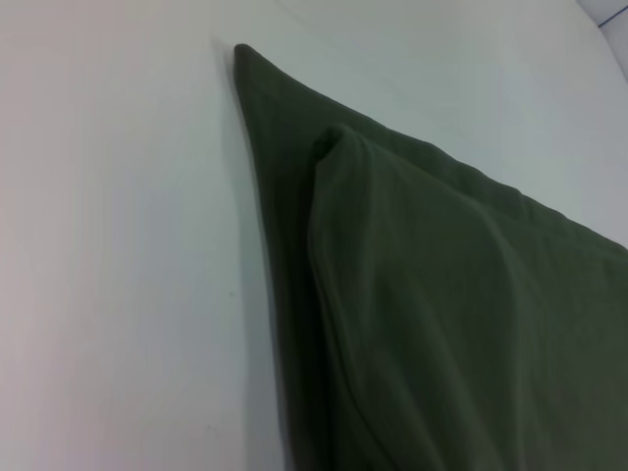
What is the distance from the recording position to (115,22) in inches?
8.88

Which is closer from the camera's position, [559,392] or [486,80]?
[559,392]

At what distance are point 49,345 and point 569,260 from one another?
363mm

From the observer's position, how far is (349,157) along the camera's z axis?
0.868 ft

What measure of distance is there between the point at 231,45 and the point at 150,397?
0.548 ft

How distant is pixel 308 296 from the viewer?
22.7 centimetres

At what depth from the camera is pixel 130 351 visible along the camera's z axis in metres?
0.169

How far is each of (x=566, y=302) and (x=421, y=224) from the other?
0.154 m

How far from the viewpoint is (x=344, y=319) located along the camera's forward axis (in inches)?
8.56

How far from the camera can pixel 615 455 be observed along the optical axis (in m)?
0.342

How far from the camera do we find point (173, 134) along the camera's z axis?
0.219 m

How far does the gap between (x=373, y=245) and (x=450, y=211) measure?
83 mm

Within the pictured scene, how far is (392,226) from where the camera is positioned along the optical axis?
274mm

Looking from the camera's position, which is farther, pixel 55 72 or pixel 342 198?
pixel 342 198

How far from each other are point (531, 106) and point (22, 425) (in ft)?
1.712

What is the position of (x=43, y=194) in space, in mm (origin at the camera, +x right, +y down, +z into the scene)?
(-75, -13, 172)

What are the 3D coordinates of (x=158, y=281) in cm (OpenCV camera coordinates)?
(-4.6, 1.3, 18.6)

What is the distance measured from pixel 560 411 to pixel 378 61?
8.89 inches

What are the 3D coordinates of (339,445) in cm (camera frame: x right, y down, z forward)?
(1.1, 6.9, 20.1)

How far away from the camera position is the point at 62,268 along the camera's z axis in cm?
16.6

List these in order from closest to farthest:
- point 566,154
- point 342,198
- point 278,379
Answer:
point 278,379
point 342,198
point 566,154

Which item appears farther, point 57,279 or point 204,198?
point 204,198

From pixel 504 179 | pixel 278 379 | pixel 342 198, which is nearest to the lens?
pixel 278 379
